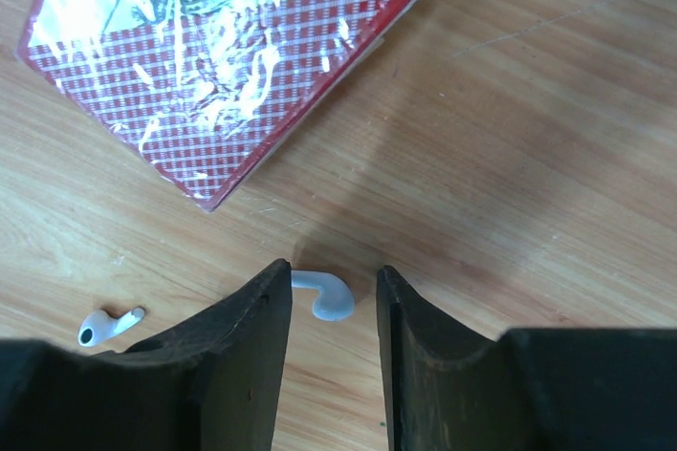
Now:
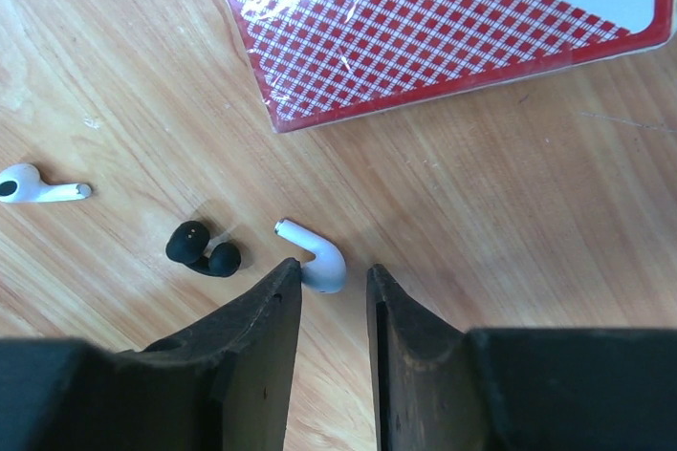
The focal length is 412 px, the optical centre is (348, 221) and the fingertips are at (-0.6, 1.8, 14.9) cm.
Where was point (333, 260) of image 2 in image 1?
[335, 287]
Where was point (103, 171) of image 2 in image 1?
[143, 292]
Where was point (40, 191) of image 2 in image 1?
[112, 327]
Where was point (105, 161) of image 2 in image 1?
[139, 284]
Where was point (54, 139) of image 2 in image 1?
[102, 284]
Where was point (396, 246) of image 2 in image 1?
[381, 251]
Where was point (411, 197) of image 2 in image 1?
[363, 203]
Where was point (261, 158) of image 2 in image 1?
[234, 230]
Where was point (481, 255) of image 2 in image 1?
[458, 224]
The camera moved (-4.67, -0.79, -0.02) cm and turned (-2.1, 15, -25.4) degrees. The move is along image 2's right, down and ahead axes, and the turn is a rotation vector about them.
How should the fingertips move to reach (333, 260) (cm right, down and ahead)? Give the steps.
In image 1: (335, 287)
Lens distortion: small
Corrected for the turn = (335, 287) rotated by (2.1, -15, 25.4) degrees = (202, 238)
Shift in x = 202 - 333 = -131 px
Pixels from centre = 202 - 348 = -146 px
Depth = (focal length × move right - pixels from centre × move ahead) / shift = (412 × (-4.67) - (-146) × (-0.02)) / (-131) = (-1924.04 - 2.92) / (-131) = -1926.96 / (-131) = 14.7 cm
Right of the camera = (x - centre x) × depth / focal length = (333 - 348) × 14.7 / 412 = -0.5 cm
Down from the camera = (y - centre y) × depth / focal length = (260 - 221) × 14.7 / 412 = 1.4 cm
From the fingertips = (right, down, depth) - fingertips = (-0.5, 1.4, 14.7) - (-0.6, 1.8, 14.9) = (0.1, -0.4, -0.2) cm
Between the fingers? yes
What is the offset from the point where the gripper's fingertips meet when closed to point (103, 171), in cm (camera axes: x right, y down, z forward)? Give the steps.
In image 1: (143, 292)
Lens distortion: small
Corrected for the turn = (143, 292) rotated by (2.1, -15, 25.4) degrees = (-22, 149)
Shift in x = -22 - 103 = -125 px
Pixels from centre = -22 - 348 = -370 px
Depth = (focal length × move right - pixels from centre × move ahead) / shift = (412 × (-4.67) - (-370) × (-0.02)) / (-125) = (-1924.04 - 7.4) / (-125) = -1931.44 / (-125) = 15.5 cm
Right of the camera = (x - centre x) × depth / focal length = (103 - 348) × 15.5 / 412 = -9.2 cm
Down from the camera = (y - centre y) × depth / focal length = (171 - 221) × 15.5 / 412 = -1.9 cm
From the fingertips = (right, down, depth) - fingertips = (-9.2, -1.9, 15.5) - (-0.6, 1.8, 14.9) = (-8.6, -3.7, 0.6) cm
Between the fingers? no
